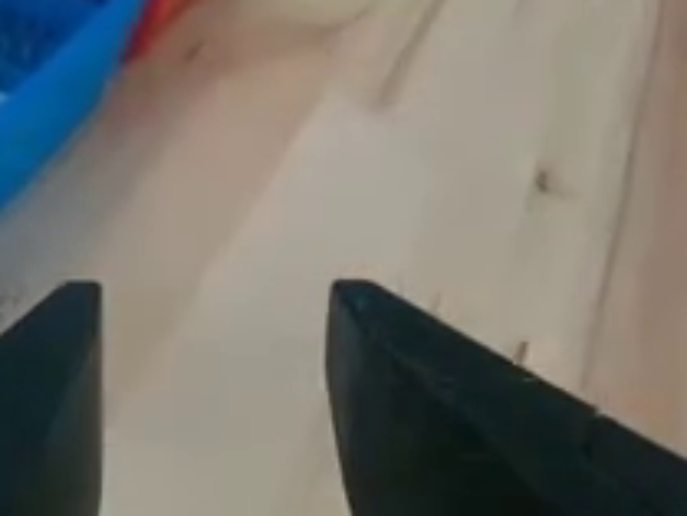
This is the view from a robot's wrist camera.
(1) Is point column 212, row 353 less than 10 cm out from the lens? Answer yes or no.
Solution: no
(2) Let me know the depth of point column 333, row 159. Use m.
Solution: 0.331 m
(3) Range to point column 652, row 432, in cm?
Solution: 28.9 cm
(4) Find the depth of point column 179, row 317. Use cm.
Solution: 26.9 cm
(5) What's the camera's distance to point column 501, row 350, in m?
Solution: 0.294 m
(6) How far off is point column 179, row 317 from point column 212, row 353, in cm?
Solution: 1.3 cm
